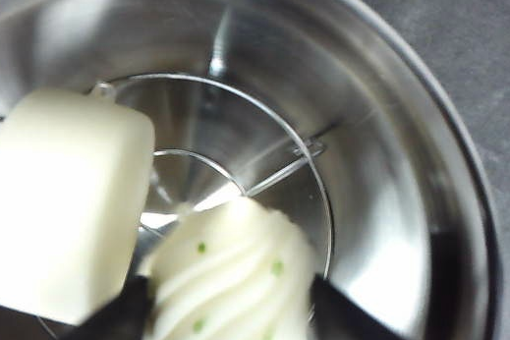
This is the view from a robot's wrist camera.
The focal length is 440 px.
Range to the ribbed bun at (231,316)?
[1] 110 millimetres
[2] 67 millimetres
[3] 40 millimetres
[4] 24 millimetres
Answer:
1
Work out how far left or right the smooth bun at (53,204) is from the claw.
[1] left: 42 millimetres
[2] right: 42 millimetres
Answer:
1
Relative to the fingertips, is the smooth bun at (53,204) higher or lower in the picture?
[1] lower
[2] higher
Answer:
2
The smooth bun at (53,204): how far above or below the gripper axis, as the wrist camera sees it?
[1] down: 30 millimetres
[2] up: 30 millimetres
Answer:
2
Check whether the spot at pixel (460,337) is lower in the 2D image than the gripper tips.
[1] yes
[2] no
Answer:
1
